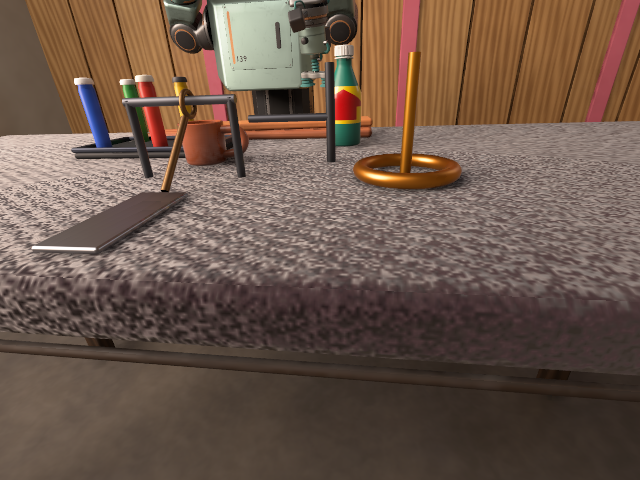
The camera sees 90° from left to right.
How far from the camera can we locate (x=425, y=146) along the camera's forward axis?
51.7 cm

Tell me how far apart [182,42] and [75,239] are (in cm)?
105.4

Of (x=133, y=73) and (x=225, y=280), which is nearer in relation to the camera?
(x=225, y=280)

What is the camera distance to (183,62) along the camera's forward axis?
2.025 meters

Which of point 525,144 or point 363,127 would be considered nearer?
point 525,144

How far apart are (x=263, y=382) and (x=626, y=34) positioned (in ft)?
8.093

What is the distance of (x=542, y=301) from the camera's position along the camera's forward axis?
15.2cm

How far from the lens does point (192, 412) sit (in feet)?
3.152

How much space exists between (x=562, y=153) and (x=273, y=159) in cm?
40.0

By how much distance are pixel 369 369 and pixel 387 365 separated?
1.007m

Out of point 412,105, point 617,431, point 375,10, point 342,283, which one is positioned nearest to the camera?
point 342,283

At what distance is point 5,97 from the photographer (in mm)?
2252

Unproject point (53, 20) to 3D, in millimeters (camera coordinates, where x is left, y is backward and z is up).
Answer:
(1691, -2013, 1392)

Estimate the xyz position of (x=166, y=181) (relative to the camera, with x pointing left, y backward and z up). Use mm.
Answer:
(151, -313, 58)

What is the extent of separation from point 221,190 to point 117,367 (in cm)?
113.0

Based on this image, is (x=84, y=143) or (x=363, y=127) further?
(x=84, y=143)

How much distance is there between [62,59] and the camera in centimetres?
211.0

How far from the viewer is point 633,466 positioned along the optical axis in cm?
78.6

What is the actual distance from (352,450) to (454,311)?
866 millimetres

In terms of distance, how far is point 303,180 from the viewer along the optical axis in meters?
0.354

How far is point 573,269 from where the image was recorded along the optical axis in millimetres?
171

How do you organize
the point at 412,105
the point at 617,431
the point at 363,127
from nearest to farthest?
1. the point at 412,105
2. the point at 363,127
3. the point at 617,431

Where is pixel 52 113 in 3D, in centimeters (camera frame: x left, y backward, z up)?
(218.7, -259.5, 103.4)
